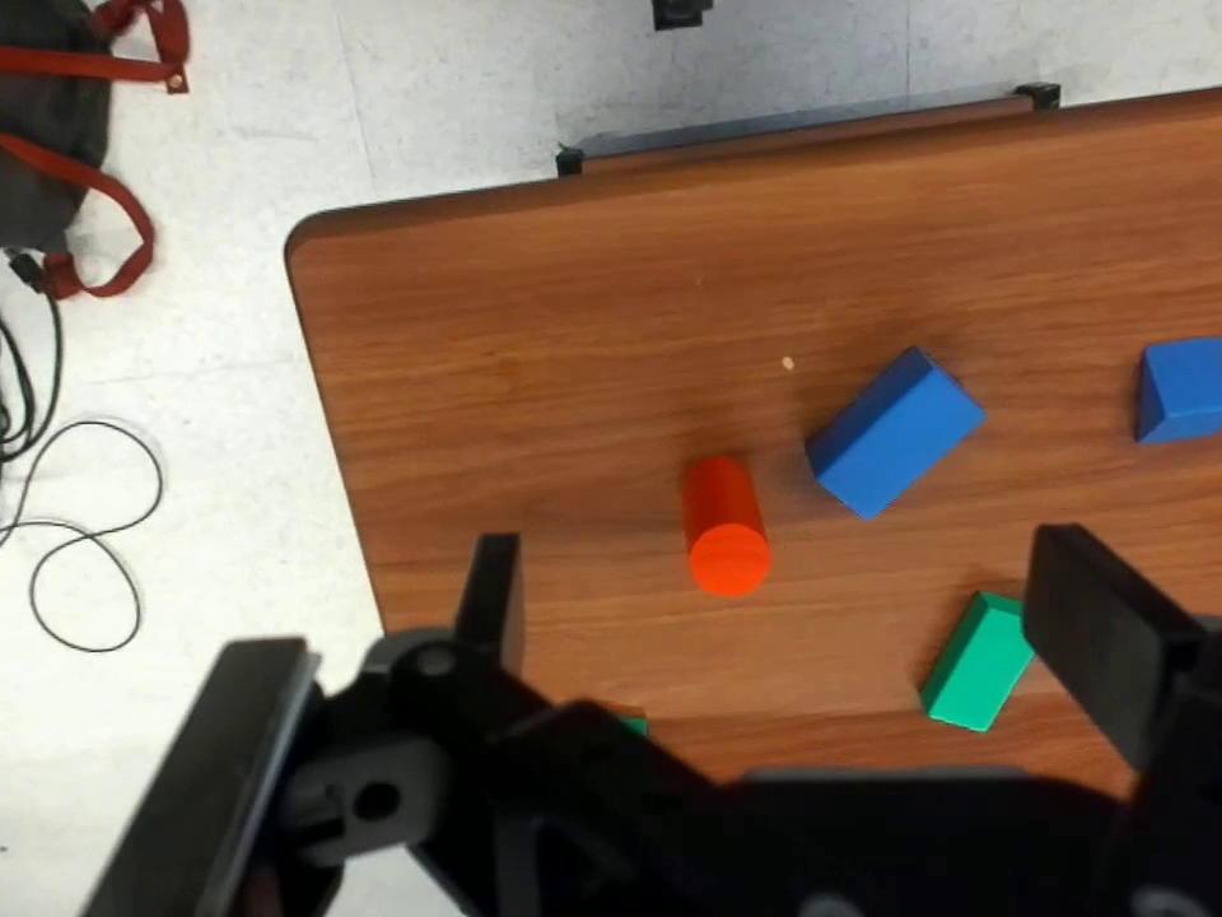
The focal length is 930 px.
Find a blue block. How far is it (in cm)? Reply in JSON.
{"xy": [912, 415], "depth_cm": 34.6}
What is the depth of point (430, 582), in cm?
41.6
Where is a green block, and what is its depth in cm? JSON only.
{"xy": [985, 657], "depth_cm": 40.3}
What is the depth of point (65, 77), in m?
1.012
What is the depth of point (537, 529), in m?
0.402
